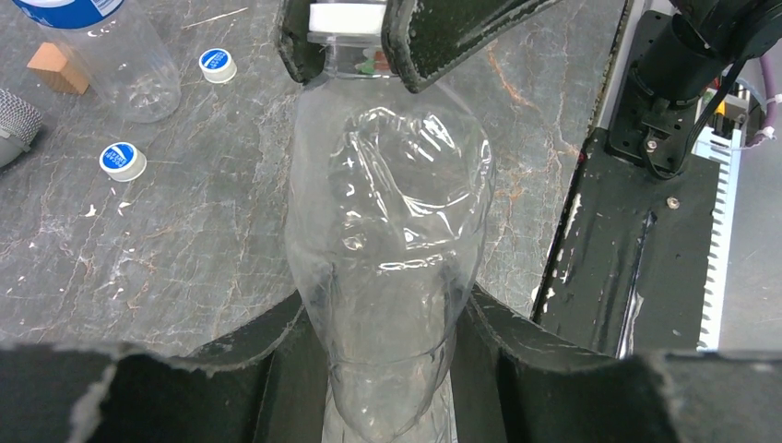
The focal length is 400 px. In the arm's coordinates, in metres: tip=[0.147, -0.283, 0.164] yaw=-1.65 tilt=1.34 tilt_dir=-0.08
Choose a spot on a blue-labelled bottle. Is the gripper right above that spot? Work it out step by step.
Blue-labelled bottle: pixel (101, 32)
Where the gripper would land: (392, 272)
Error right in the picture ≈ -0.201 m
Error up in the picture ≈ 0.192 m
Picture right, in the arm's axes = (cos(yaw), sin(yaw)) = (cos(-1.65), sin(-1.65)) = (-0.079, -0.997)
Picture up, in the arm's axes = (-sin(yaw), cos(yaw)) = (0.997, -0.079)
Move = error right × picture right + error up × picture up = -0.201 × (-0.079, -0.997) + 0.192 × (0.997, -0.079) = (0.207, 0.185) m
Goal = tip + move = (0.147, -0.283) + (0.207, 0.185) = (0.354, -0.098) m
Length of the move = √(0.207² + 0.185²) = 0.278 m
Lined up (within 0.02 m)? 0.278 ≥ 0.02, so no
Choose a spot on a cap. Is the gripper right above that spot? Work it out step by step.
Cap: pixel (123, 161)
Where the gripper would land: (392, 272)
Error right in the picture ≈ -0.218 m
Error up in the picture ≈ 0.138 m
Picture right, in the arm's axes = (cos(yaw), sin(yaw)) = (cos(-1.65), sin(-1.65)) = (-0.079, -0.997)
Picture up, in the arm's axes = (-sin(yaw), cos(yaw)) = (0.997, -0.079)
Move = error right × picture right + error up × picture up = -0.218 × (-0.079, -0.997) + 0.138 × (0.997, -0.079) = (0.155, 0.206) m
Goal = tip + move = (0.147, -0.283) + (0.155, 0.206) = (0.302, -0.077) m
Length of the move = √(0.155² + 0.206²) = 0.258 m
Lined up (within 0.02 m)? 0.258 ≥ 0.02, so no
